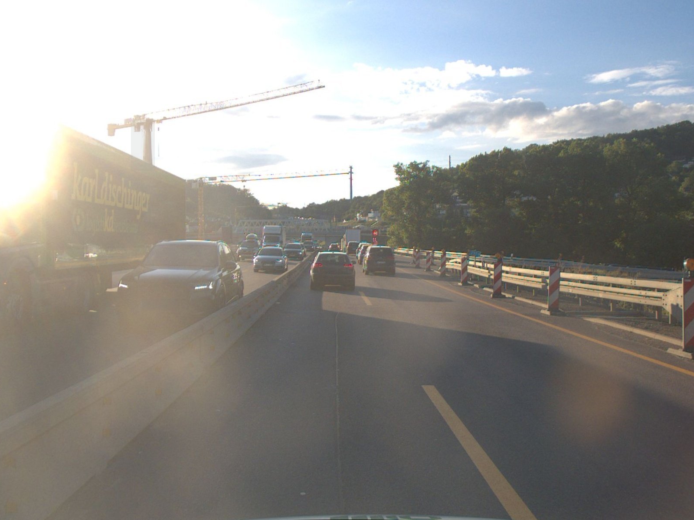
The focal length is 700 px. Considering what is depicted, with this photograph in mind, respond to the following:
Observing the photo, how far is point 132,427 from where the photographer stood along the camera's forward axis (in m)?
5.60

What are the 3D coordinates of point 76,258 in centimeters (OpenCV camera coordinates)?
(-589, -3, 1524)

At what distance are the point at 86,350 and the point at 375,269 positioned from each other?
2956 centimetres

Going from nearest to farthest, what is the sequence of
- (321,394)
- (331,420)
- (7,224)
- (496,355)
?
(331,420)
(321,394)
(496,355)
(7,224)

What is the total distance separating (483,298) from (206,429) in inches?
729

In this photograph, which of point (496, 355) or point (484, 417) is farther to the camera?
point (496, 355)

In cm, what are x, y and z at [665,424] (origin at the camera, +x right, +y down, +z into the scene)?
(294, 145, 647)

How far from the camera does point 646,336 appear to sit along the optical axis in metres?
13.3

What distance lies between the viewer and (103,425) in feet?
16.3

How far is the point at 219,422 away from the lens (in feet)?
20.8

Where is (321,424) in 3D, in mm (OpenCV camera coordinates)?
(-233, 1413, 6330)

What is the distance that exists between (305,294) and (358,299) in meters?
3.24

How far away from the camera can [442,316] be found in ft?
55.9

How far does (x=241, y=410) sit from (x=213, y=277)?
740 cm

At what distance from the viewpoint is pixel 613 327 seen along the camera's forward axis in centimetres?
1482

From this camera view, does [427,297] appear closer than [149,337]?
No

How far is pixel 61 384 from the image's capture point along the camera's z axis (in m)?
8.08

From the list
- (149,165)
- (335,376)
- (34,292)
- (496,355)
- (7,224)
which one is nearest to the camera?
(335,376)

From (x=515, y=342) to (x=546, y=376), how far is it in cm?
330

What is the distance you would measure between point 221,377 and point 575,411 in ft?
13.7

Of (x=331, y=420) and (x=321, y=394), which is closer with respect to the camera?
(x=331, y=420)

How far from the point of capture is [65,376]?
8461mm

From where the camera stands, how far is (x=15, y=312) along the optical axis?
41.8ft
